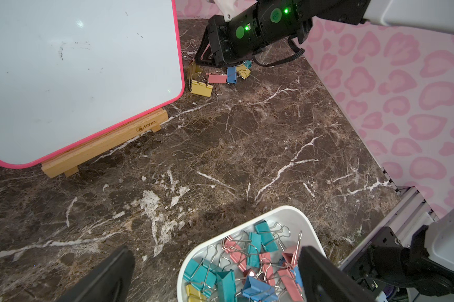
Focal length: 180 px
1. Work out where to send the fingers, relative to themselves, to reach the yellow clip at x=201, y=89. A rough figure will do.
1 inch to the left, 1 inch up and 15 inches forward
